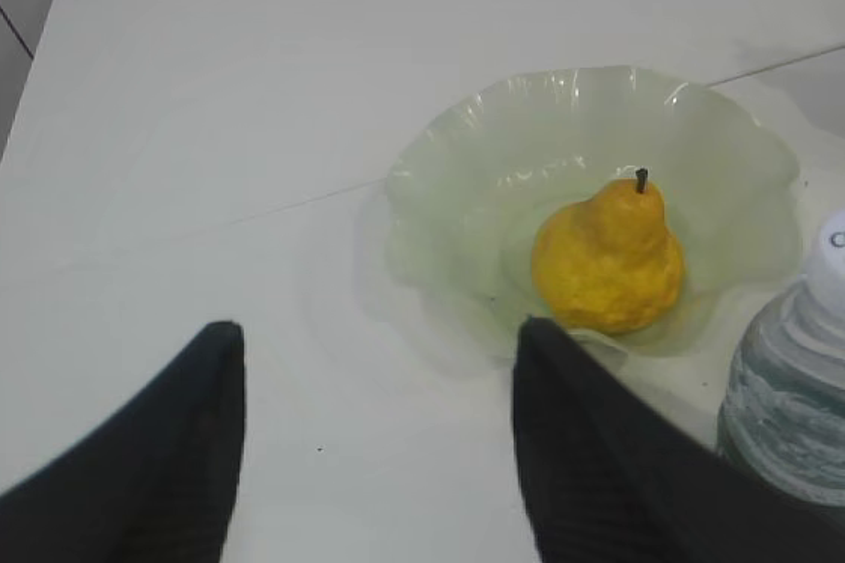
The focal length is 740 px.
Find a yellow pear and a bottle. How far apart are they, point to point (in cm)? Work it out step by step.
Yellow pear: at (606, 258), depth: about 35.5 cm
Bottle: at (782, 408), depth: about 23.4 cm
Difference across the image: about 3.7 cm
Depth difference = 35.5 - 23.4 = 12.1 cm
Total distance = sqrt(difference across the image^2 + depth difference^2) = sqrt(3.7^2 + 12.1^2) = 12.7 cm
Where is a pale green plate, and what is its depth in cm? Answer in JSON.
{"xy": [532, 145], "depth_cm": 48.3}
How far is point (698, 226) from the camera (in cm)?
42.4
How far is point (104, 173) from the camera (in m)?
0.606
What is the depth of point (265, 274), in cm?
48.3
